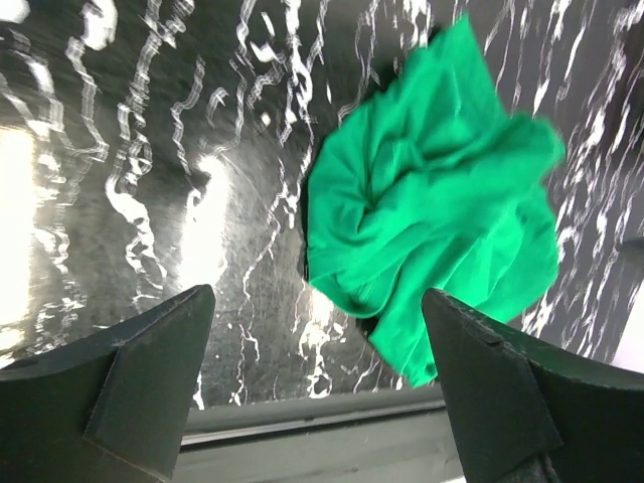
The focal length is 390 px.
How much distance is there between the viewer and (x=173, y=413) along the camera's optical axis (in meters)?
0.112

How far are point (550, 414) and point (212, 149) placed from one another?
27.8 cm

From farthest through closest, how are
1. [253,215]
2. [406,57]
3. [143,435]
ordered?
[406,57] > [253,215] > [143,435]

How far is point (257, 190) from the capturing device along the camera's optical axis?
12.58 inches

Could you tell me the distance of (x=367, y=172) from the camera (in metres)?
0.336

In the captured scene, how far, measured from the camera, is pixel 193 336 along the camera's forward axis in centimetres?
12.7

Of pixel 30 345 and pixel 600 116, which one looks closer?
pixel 30 345

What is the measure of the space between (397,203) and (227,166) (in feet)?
0.463

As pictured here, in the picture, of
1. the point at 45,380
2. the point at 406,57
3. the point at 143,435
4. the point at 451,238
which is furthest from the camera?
the point at 451,238

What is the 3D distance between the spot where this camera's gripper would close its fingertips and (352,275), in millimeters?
203

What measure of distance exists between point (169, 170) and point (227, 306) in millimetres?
122

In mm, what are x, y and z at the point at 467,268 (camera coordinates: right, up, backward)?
(149, -24, -406)

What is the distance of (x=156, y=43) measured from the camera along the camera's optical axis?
10.29 inches

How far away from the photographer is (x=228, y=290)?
0.331 meters

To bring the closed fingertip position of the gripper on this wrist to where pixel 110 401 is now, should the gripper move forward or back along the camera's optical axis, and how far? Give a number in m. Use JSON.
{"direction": "back", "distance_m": 0.070}

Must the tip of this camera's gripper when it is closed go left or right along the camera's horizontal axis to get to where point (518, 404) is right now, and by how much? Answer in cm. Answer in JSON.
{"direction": "right", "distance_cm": 4.2}

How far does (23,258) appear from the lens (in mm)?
260

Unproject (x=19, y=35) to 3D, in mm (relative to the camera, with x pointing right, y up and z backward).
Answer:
(-180, 124, -230)

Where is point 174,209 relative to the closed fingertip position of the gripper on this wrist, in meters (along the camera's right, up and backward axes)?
(-0.110, 0.046, -0.146)

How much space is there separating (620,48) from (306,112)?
427 mm

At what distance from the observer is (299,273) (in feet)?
1.172

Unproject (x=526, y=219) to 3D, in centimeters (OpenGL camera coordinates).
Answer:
(24.3, 3.0, -46.6)

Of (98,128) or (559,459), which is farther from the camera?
(98,128)

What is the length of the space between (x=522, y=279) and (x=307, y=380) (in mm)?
292

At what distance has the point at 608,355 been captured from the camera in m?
0.675

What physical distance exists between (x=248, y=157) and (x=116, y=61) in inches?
4.21

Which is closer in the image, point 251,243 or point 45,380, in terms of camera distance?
point 45,380
